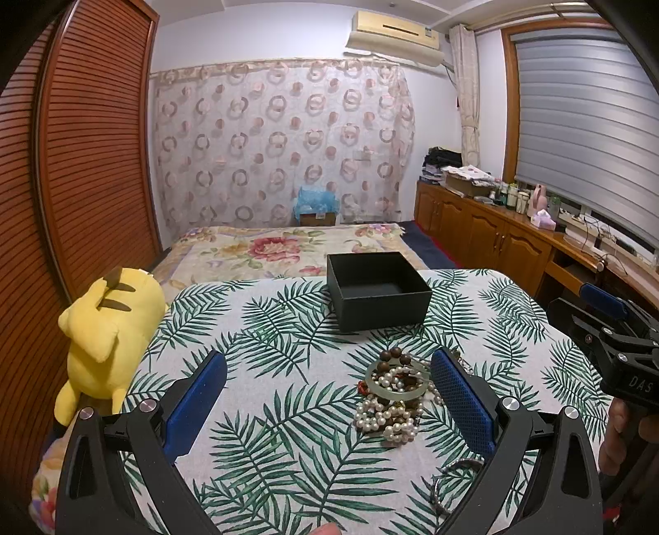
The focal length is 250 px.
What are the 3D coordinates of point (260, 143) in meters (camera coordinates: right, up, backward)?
(-0.566, 1.132, -1.819)

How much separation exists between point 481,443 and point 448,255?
1.320 metres

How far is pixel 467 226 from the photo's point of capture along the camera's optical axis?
163.5cm

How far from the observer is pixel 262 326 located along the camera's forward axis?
0.343m

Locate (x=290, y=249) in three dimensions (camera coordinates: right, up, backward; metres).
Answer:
(-0.192, 0.154, -1.261)

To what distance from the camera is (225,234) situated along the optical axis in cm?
136.0

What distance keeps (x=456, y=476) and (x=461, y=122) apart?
8.484ft

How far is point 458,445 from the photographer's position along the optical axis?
0.188m

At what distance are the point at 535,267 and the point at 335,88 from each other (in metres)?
1.996

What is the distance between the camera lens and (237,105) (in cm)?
161.1

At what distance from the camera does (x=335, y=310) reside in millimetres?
369

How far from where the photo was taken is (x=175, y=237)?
2.023 m

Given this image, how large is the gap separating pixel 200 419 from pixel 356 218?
230.7cm

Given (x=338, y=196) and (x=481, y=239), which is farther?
(x=338, y=196)

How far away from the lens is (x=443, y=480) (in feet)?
0.518

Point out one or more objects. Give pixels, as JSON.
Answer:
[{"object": "pale green bangle", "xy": [396, 381]}, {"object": "silver bangle", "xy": [451, 484]}, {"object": "wardrobe", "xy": [82, 144]}, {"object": "yellow plush toy", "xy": [107, 342]}]

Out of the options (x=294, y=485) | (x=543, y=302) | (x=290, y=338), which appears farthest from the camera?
(x=543, y=302)

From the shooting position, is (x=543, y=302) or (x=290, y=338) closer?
(x=290, y=338)
